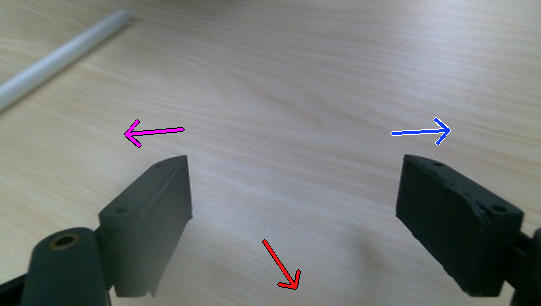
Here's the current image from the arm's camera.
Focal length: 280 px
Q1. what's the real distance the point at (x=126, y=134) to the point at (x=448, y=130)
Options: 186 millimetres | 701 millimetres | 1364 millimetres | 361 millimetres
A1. 186 millimetres

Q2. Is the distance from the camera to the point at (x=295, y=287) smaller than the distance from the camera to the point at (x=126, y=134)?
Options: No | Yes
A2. Yes

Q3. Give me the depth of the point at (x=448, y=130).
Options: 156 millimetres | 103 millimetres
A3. 156 millimetres

